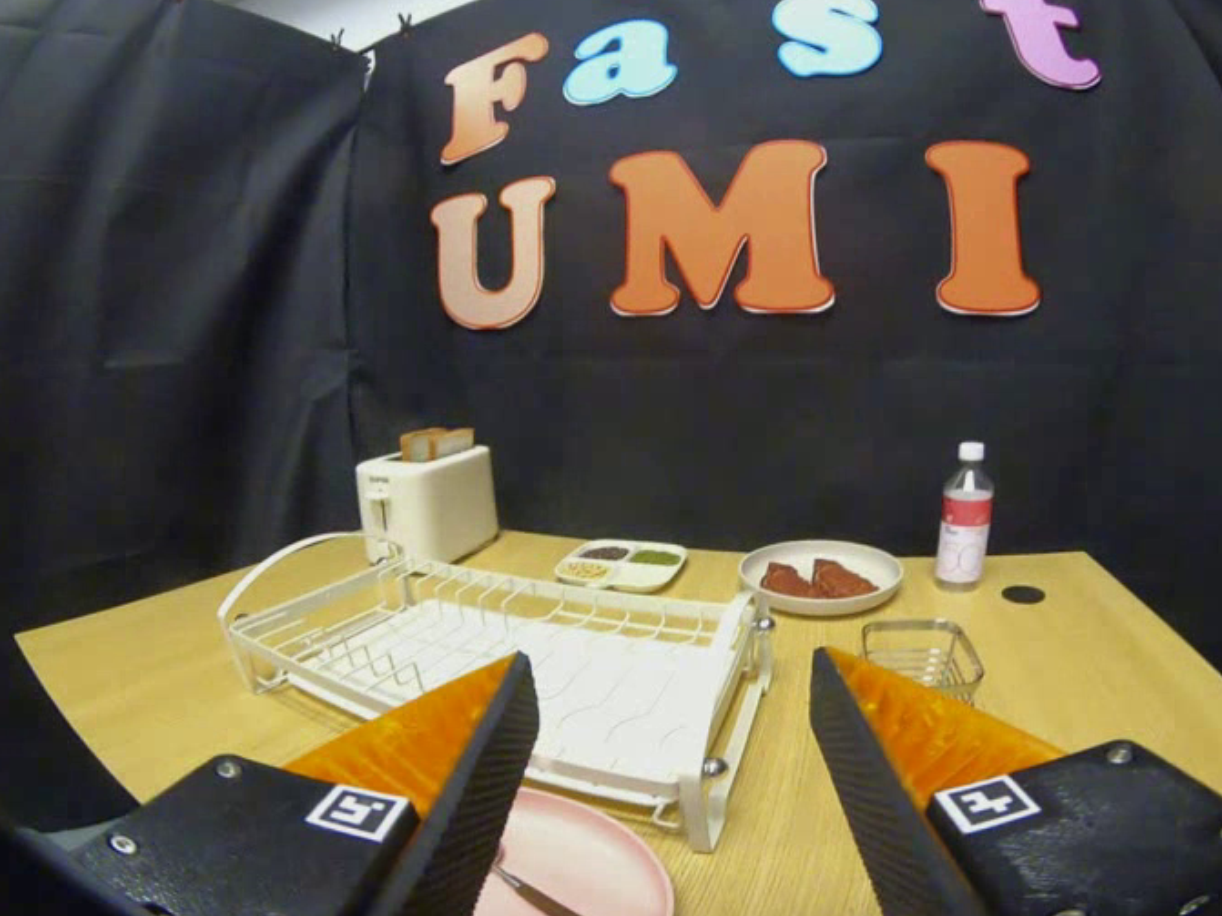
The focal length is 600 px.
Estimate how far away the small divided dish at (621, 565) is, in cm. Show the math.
Actual span ≈ 16.1 cm
Edge pixels: (560, 562), (682, 571)
Span in pixels = √((682 − 560)² + (571 − 562)²) = 122 px
Depth = focal length × actual span / span in pixels = 600 × 16.1 / 122 = 79.2 cm
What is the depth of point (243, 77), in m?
0.820
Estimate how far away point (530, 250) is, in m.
0.959
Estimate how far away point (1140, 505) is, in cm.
67.2
